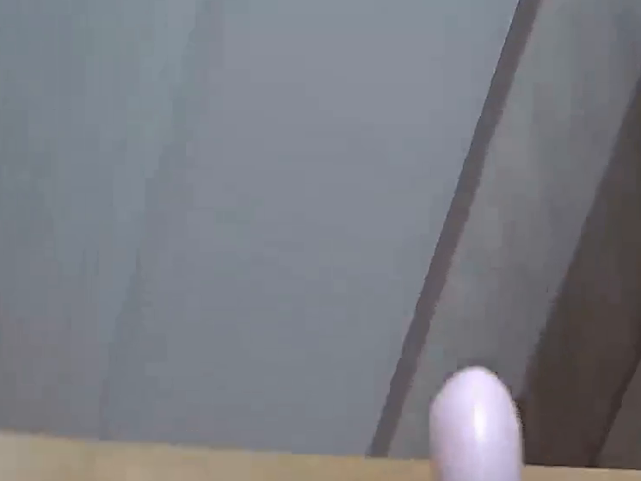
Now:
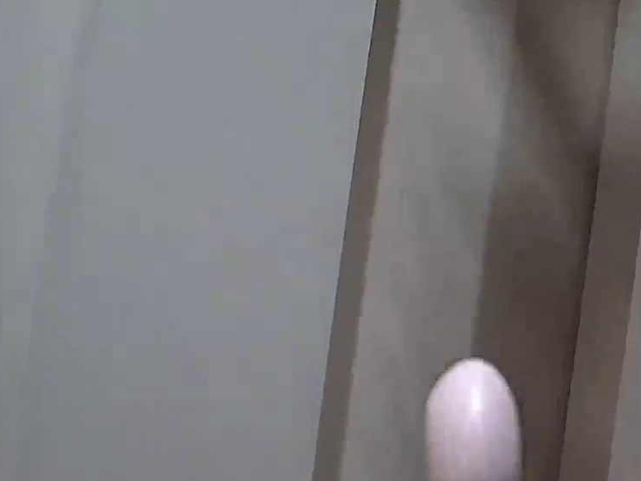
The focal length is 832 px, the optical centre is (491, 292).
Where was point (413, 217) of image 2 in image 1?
[567, 41]
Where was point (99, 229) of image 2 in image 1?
[254, 1]
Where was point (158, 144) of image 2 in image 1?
out of view
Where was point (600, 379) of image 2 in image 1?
out of view
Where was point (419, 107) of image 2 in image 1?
out of view
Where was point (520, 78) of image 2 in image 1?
out of view
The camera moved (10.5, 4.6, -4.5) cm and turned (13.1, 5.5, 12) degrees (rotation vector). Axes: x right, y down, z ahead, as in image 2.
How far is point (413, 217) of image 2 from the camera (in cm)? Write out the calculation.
Same point in image 1: (567, 41)
Lens distortion: small
With the camera's turn undone = (567, 41) rotated by (-13.1, -5.5, -12) degrees = (454, 236)
Disparity in x = 454 − 413 = 41 px
Pixels from centre = 454 − 491 = -37 px
Depth = (focal length × move right − pixels from centre × move ahead) / disparity = (832 × 10.5 − (-37) × (-4.5)) / 41 = (8736 − 166.5) / 41 = 8569.5 / 41 = 209.0 cm
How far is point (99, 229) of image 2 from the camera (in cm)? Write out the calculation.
Same point in image 1: (254, 1)
Lens distortion: too large to triangulate
Depth by eye ≈ 152.9 cm
